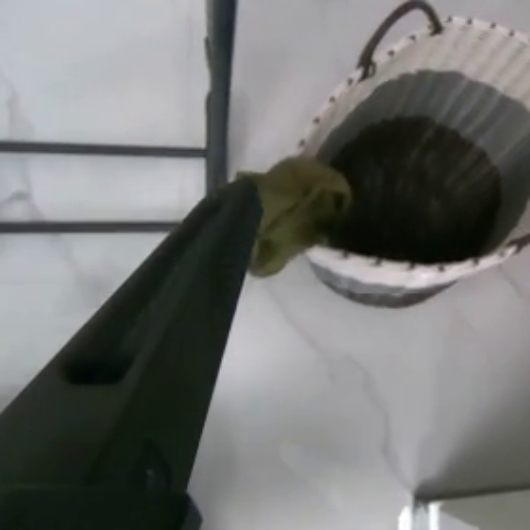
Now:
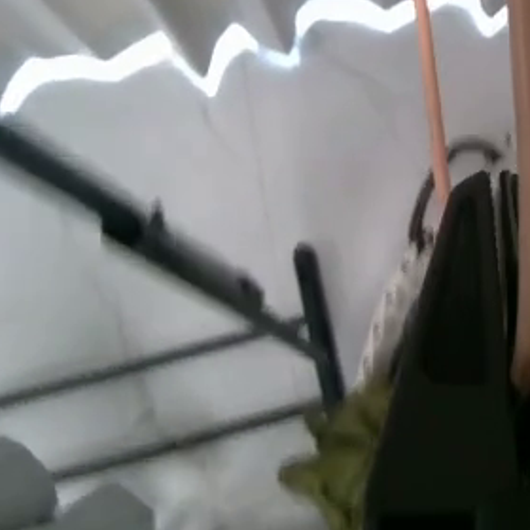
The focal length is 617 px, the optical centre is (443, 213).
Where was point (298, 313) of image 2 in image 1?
[199, 146]
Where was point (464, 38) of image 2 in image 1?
out of view
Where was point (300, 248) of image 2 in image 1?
[215, 92]
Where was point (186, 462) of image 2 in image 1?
[51, 245]
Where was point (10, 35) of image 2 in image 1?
out of view
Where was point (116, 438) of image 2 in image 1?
out of view
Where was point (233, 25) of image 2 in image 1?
out of view
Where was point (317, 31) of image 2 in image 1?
out of view
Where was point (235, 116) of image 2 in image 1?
out of view
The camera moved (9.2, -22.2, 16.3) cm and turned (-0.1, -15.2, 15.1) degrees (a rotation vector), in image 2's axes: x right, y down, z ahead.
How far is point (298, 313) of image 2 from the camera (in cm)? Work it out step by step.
In image 1: (199, 146)
Lens distortion: small
Corrected for the turn = (199, 146) rotated by (0.1, 15.2, -15.1) degrees = (364, 190)
Shift in y = 190 - 313 = -123 px
Pixels from centre = 190 - 213 = -23 px
Depth = (focal length × move down - pixels from centre × move ahead) / shift = (617 × (-22.2) - (-23) × 16.3) / (-123) = (-13697.4 - (-374.9)) / (-123) = -13322.5 / (-123) = 108.3 cm
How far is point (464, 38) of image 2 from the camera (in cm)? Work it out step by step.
In image 1: out of view, so can't triangulate
Depth by eye ≈ 127.3 cm
